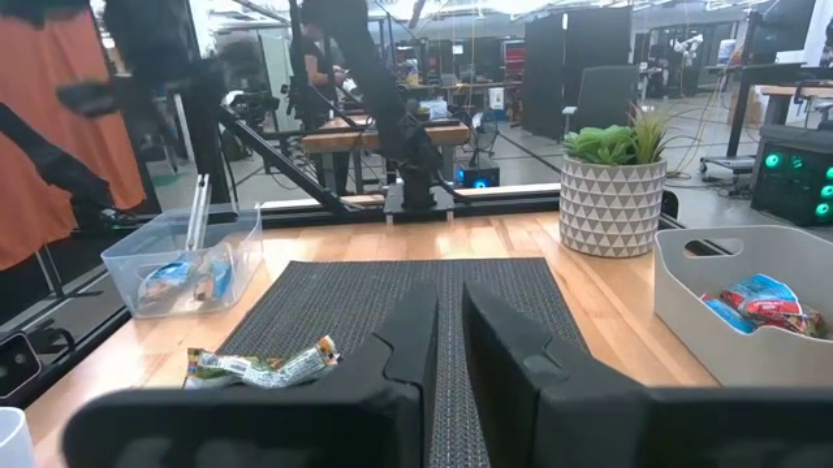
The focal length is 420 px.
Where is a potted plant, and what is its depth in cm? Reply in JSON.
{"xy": [614, 163], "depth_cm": 53.8}
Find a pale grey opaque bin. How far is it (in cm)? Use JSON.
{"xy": [771, 356], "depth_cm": 27.7}
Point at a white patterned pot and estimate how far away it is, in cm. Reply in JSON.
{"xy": [612, 194], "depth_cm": 52.9}
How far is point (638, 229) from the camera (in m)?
0.54
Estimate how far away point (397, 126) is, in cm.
68.1
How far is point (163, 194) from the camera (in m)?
3.68
